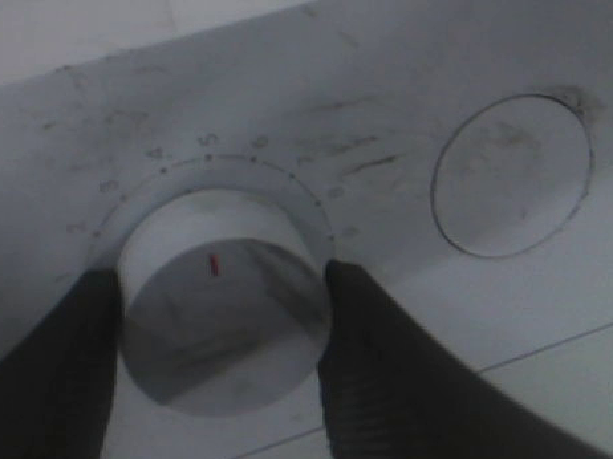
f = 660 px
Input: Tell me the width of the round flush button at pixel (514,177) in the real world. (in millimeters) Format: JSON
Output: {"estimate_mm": 36}
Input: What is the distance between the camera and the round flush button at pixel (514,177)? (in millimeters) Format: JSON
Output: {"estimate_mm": 136}
